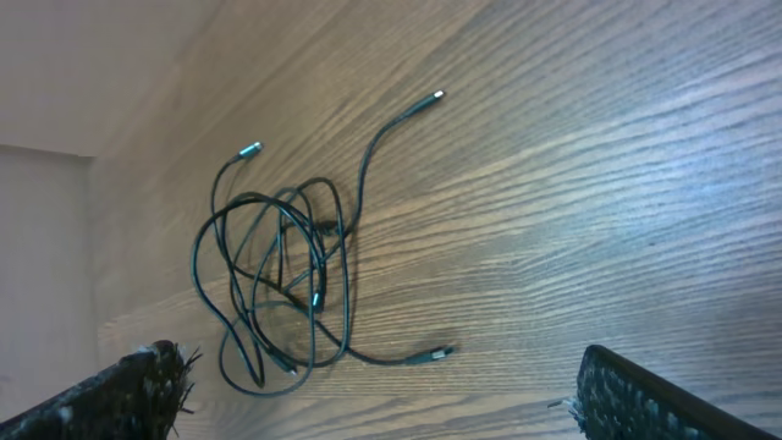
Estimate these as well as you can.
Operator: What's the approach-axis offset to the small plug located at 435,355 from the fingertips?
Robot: The small plug located at 435,355 is 6.5 inches ahead.
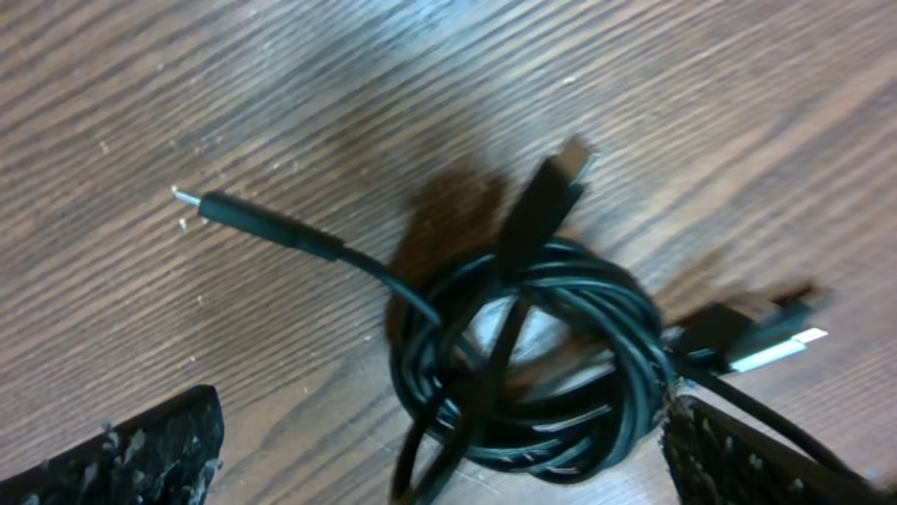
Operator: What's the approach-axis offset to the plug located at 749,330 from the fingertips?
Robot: The plug located at 749,330 is 2.7 inches ahead.
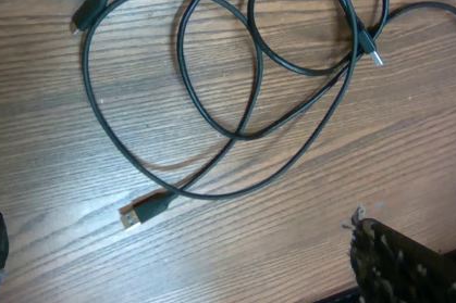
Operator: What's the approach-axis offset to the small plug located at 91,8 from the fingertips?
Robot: The small plug located at 91,8 is 6.5 inches ahead.
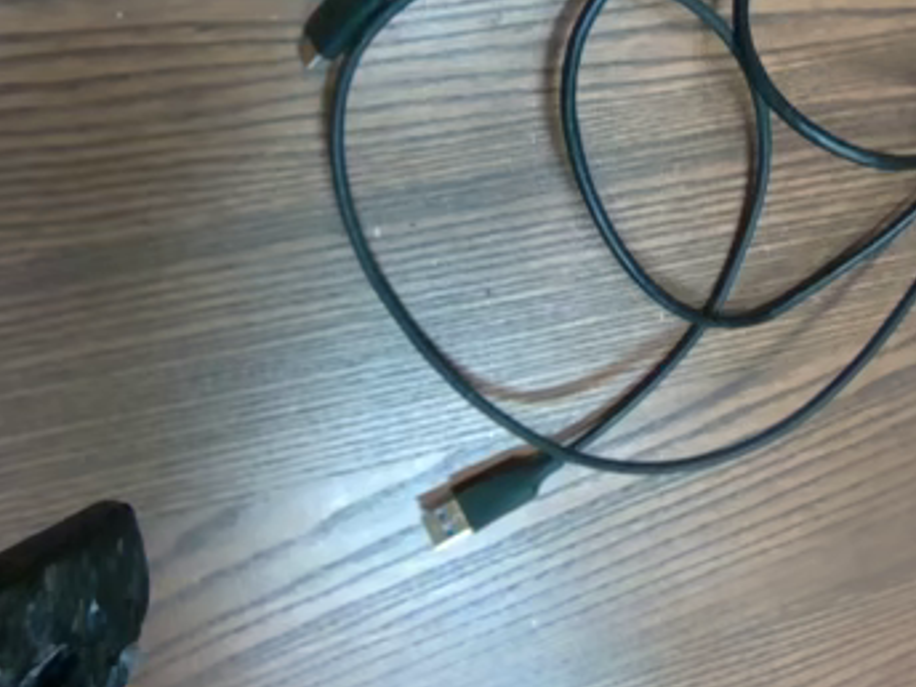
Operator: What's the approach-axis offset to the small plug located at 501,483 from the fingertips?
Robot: The small plug located at 501,483 is 6.1 inches ahead.
